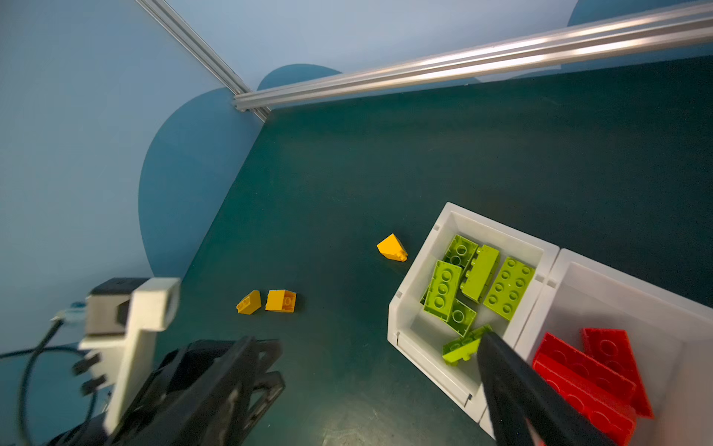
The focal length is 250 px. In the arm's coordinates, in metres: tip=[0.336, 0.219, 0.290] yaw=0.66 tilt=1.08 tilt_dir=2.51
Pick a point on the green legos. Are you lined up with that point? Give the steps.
Green legos: pixel (478, 278)
Spot straight below the gripper: (455, 359)
Offset right in the image ~ 0.044 m
Offset up in the image ~ 0.080 m
Image right, in the arm's axes = (cos(yaw), sin(yaw)) = (cos(0.66), sin(0.66)) = (0.790, 0.613)
Image up, in the arm's axes = (-sin(yaw), cos(yaw)) = (-0.613, 0.790)
Move = offset right * image right + offset up * image up = 0.044 * (0.790, 0.613) + 0.080 * (-0.613, 0.790) = (-0.014, 0.090) m
Goal = tip + move = (0.336, 0.219) + (-0.014, 0.090) = (0.322, 0.309) m
Distance to move = sqrt((-0.014)**2 + 0.090**2) = 0.091 m
Lined up (within 0.02 m)? 0.091 >= 0.02, so no
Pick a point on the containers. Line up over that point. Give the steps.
Containers: pixel (428, 363)
Spot straight below the gripper: (455, 359)
Offset right in the image ~ -0.029 m
Offset up in the image ~ -0.003 m
Image right, in the arm's axes = (cos(yaw), sin(yaw)) = (cos(0.66), sin(0.66)) = (0.790, 0.613)
Image up, in the arm's axes = (-sin(yaw), cos(yaw)) = (-0.613, 0.790)
Move = offset right * image right + offset up * image up = -0.029 * (0.790, 0.613) + (-0.003) * (-0.613, 0.790) = (-0.021, -0.020) m
Goal = tip + move = (0.336, 0.219) + (-0.021, -0.020) = (0.315, 0.199) m
Distance to move = sqrt((-0.021)**2 + (-0.020)**2) = 0.029 m
Lined up before moving (within 0.02 m)? 0.029 >= 0.02, so no
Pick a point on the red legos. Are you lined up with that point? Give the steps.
Red legos: pixel (589, 366)
Spot straight below the gripper: (455, 359)
Offset right in the image ~ 0.116 m
Offset up in the image ~ -0.008 m
Image right, in the arm's axes = (cos(yaw), sin(yaw)) = (cos(0.66), sin(0.66)) = (0.790, 0.613)
Image up, in the arm's axes = (-sin(yaw), cos(yaw)) = (-0.613, 0.790)
Move = offset right * image right + offset up * image up = 0.116 * (0.790, 0.613) + (-0.008) * (-0.613, 0.790) = (0.097, 0.065) m
Goal = tip + move = (0.336, 0.219) + (0.097, 0.065) = (0.433, 0.284) m
Distance to move = sqrt(0.097**2 + 0.065**2) = 0.117 m
Lined up (within 0.02 m)? 0.117 >= 0.02, so no
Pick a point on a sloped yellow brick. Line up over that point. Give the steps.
Sloped yellow brick: pixel (392, 248)
Spot straight below the gripper: (455, 359)
Offset right in the image ~ -0.062 m
Offset up in the image ~ 0.138 m
Image right, in the arm's axes = (cos(yaw), sin(yaw)) = (cos(0.66), sin(0.66)) = (0.790, 0.613)
Image up, in the arm's axes = (-sin(yaw), cos(yaw)) = (-0.613, 0.790)
Move = offset right * image right + offset up * image up = -0.062 * (0.790, 0.613) + 0.138 * (-0.613, 0.790) = (-0.134, 0.071) m
Goal = tip + move = (0.336, 0.219) + (-0.134, 0.071) = (0.202, 0.290) m
Distance to move = sqrt((-0.134)**2 + 0.071**2) = 0.152 m
Lined up before moving (within 0.02 m)? 0.152 >= 0.02, so no
